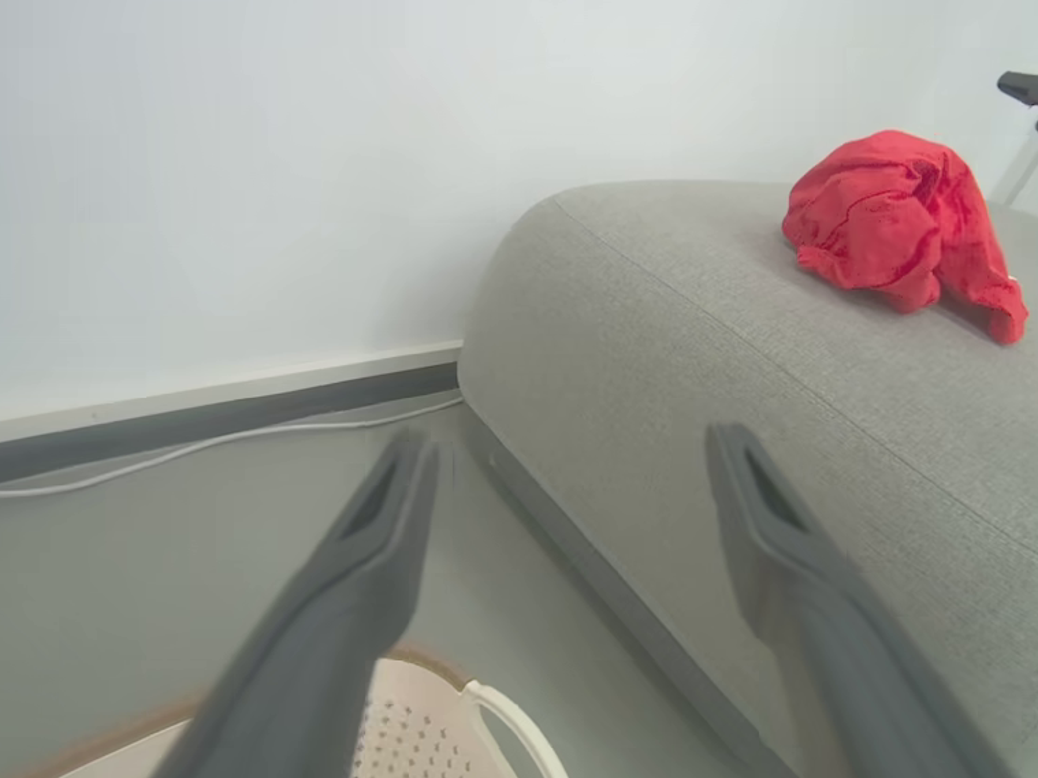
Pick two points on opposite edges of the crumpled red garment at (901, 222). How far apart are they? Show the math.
Physical size ≈ 15.9 cm
Edges: (792, 188), (1002, 254)
Apparent size = √((1002 − 792)² + (254 − 188)²) = 220 px
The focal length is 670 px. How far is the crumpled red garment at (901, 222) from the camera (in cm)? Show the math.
Distance from the camera = focal length × physical size ÷ apparent size = 670 × 15.9 ÷ 220 = 48.4 cm
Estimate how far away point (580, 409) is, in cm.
53.9
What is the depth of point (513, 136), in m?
0.691
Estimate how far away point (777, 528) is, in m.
0.081
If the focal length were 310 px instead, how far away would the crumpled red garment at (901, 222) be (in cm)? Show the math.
Distance from the camera = focal length × physical size ÷ apparent size = 310 × 15.9 ÷ 220 = 22.4 cm
